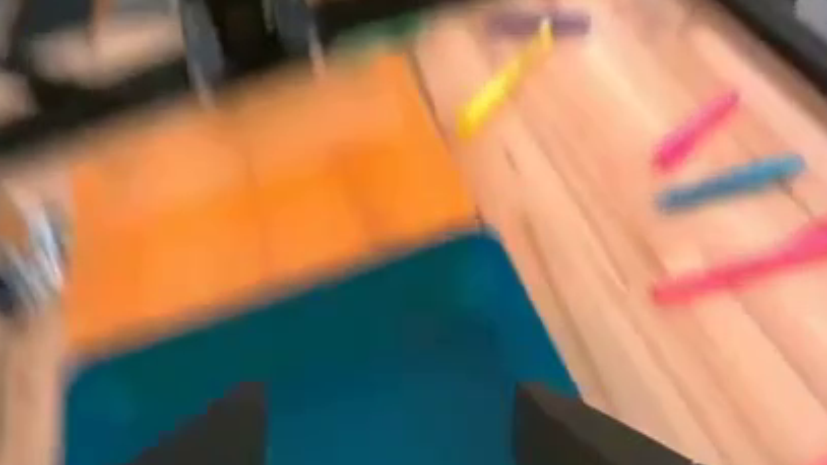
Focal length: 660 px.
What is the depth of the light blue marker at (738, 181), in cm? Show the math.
Physical size ~ 9.0 cm
Endpoints: (661, 207), (804, 160)
Apparent size = sqrt((804 - 661)**2 + (207 - 160)**2) = 151 px
Distance from the camera = focal length * physical size / apparent size = 660 * 9.0 / 151 = 39.3 cm
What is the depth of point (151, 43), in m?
0.70
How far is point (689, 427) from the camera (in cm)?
33.3
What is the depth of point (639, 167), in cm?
43.8
